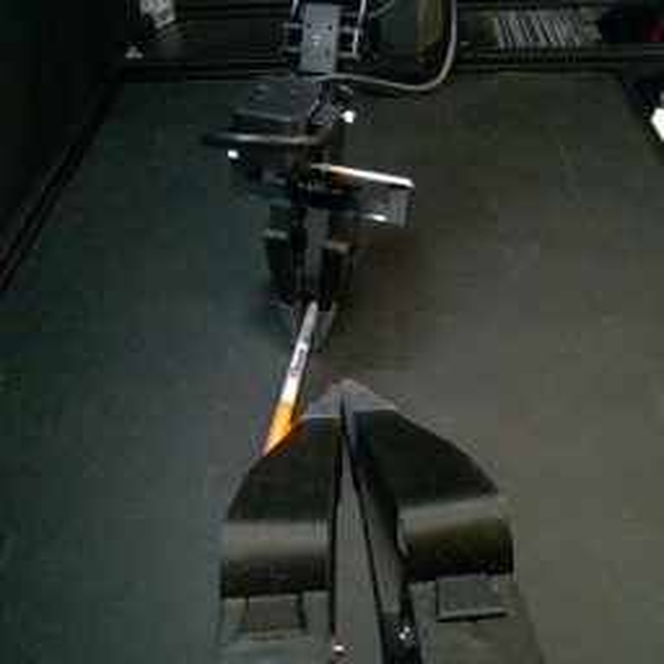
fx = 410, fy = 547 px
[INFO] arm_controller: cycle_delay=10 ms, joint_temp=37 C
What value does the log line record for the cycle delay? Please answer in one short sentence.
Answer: The recorded cycle delay is 10 ms.
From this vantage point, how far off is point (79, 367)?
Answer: 377 mm.
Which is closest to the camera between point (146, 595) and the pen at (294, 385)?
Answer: Point (146, 595).
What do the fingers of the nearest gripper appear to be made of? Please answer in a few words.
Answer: Black plastic, apparently.
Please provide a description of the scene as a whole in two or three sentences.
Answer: Two dark robotic grippers face each other over a dark, flat work surface. A slender marker, pale with an orange end, lies between them, with its far tip at the fingers of the more distant gripper. Cables and mechanical parts are visible behind the far gripper.
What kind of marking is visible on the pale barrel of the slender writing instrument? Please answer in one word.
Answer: Lettering.
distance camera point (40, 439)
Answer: 343 mm.
